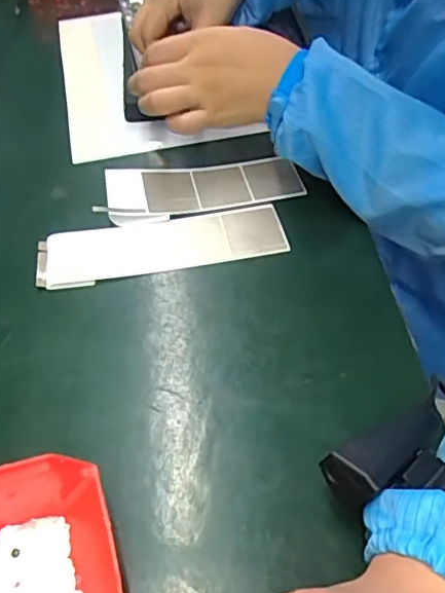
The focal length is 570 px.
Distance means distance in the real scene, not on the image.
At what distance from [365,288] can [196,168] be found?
191 millimetres

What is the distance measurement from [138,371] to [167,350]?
0.081 feet

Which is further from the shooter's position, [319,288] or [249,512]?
[319,288]

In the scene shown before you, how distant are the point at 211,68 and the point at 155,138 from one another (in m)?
0.12

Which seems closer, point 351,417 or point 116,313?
point 351,417

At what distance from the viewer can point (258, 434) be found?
359 millimetres

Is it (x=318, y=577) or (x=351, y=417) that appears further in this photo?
(x=351, y=417)

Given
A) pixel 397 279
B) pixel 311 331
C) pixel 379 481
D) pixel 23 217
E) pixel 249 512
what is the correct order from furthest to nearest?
pixel 397 279 → pixel 23 217 → pixel 311 331 → pixel 249 512 → pixel 379 481

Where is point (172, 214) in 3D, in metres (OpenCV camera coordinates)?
(-0.043, -0.069, 0.481)

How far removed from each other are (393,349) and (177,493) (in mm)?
174

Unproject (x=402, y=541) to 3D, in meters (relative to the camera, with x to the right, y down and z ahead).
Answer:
(0.082, 0.112, 0.266)

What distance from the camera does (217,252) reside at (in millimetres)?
459

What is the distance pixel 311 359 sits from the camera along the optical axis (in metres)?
0.39

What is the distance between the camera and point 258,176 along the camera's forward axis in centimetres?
52.2

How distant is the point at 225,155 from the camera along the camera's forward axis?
0.53m

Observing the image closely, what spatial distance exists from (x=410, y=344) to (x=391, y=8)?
350 millimetres

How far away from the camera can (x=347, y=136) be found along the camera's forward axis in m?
0.43

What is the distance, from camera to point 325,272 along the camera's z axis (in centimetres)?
44.2

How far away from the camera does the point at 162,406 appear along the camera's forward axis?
1.226 feet

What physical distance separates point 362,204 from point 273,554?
27.6 centimetres

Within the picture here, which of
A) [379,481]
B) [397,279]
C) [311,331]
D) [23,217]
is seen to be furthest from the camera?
[397,279]

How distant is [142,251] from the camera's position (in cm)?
46.1

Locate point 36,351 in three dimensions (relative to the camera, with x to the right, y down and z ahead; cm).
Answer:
(-13.3, 4.0, 40.1)
